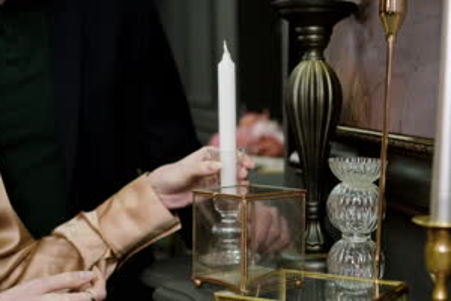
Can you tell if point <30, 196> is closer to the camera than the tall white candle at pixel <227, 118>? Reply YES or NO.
NO
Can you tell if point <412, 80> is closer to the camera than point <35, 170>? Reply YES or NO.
YES
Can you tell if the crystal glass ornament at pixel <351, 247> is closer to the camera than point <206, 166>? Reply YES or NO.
YES
